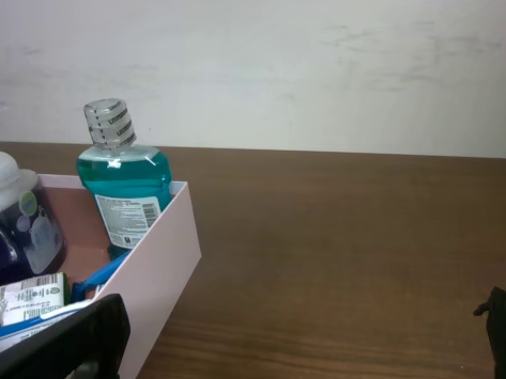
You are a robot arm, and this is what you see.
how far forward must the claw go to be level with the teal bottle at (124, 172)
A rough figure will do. 19 cm.
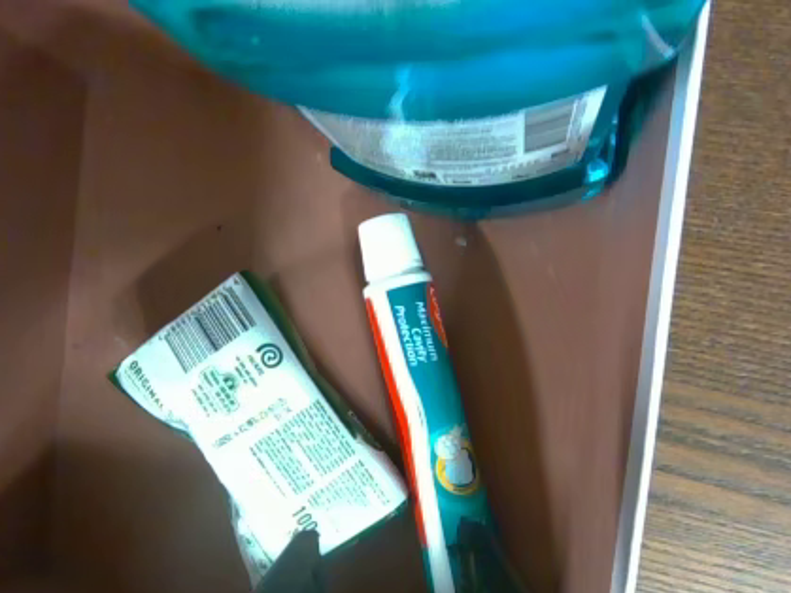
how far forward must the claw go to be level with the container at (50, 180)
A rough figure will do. 15 cm.
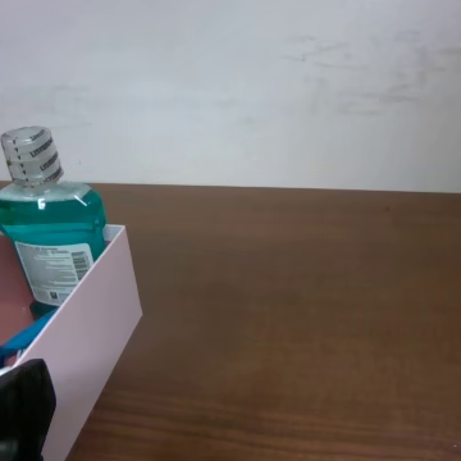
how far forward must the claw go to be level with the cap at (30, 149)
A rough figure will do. 19 cm.
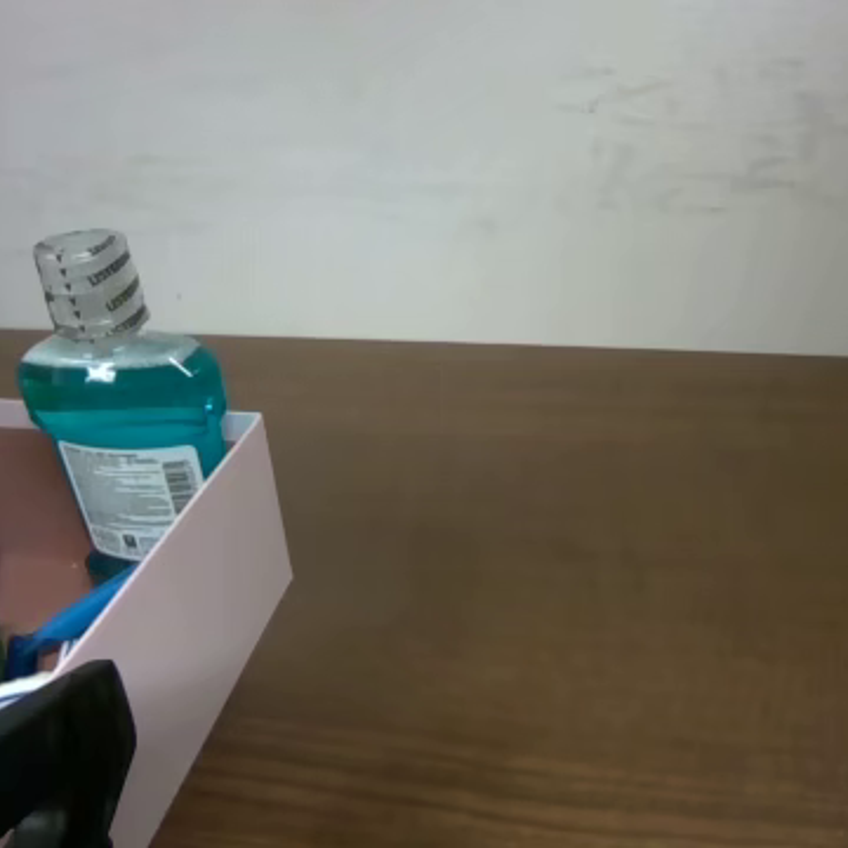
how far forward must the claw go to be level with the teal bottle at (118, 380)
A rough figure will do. 19 cm.
